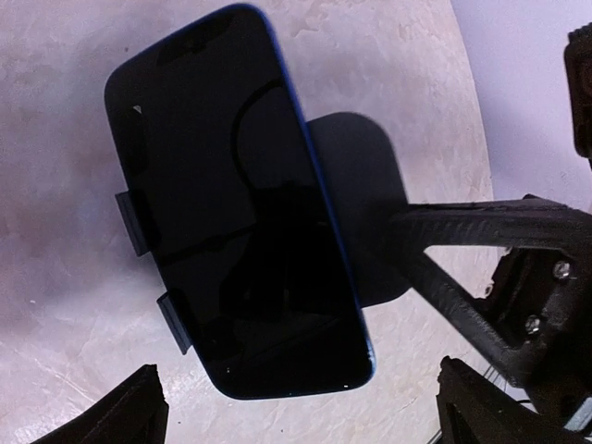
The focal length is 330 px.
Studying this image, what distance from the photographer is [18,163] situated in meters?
0.107

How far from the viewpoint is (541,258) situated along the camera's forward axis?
9.3cm

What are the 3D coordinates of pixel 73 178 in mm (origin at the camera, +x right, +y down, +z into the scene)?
(-101, -20, 123)

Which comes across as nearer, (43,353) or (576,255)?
(576,255)

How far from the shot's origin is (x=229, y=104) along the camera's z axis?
9.7 cm

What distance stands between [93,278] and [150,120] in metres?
0.079

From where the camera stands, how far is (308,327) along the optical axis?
111 mm

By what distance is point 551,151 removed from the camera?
1.254 feet

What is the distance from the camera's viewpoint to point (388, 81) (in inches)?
10.23

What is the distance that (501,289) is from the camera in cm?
10.7

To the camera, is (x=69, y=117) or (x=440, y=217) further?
(x=69, y=117)

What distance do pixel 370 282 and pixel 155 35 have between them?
0.527 feet

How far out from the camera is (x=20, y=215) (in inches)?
4.25

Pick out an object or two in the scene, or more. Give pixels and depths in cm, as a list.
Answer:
- phone (236,203): 10.5 cm

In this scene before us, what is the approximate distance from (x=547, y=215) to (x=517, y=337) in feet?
0.141

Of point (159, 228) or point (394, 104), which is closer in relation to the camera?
point (159, 228)

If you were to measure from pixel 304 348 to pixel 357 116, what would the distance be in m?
0.082

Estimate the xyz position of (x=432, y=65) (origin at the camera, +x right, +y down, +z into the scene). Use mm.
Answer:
(151, -175, 314)
